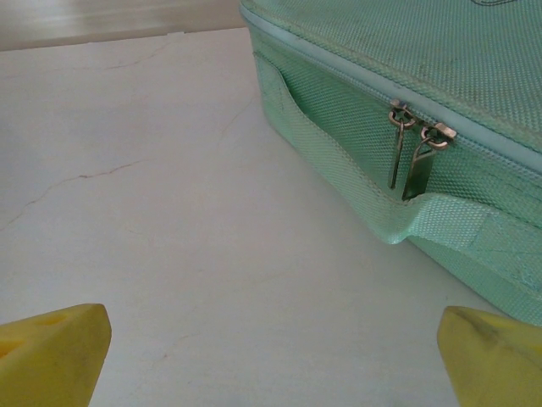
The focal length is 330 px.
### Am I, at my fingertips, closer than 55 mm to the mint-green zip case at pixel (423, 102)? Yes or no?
No.

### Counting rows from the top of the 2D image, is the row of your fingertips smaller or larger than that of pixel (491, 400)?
Smaller.

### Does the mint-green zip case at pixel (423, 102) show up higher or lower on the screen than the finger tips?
Higher.

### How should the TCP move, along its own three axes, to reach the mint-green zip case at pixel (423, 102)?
54 mm to the right, 51 mm up and 56 mm forward.

